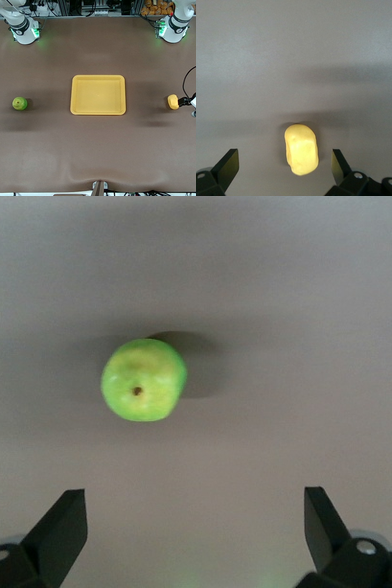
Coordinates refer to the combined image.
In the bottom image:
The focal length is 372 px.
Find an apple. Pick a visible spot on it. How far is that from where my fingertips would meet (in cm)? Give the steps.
Where the fingertips would meet: pixel (195, 494), depth ≈ 16.4 cm
Apple: pixel (143, 379), depth ≈ 34.2 cm
Forward = object depth - fingertip depth = 34.2 - 16.4 = 17.8 cm
Right of the fingertips ≈ -6.0 cm
Down from the fingertips ≈ -4.1 cm
Distance = √(forward² + right² + down²) = √(17.8² + (-6.0)² + (-4.1)²) = 19.2 cm
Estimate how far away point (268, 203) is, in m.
0.33
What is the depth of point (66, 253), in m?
0.36
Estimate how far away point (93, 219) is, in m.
0.35
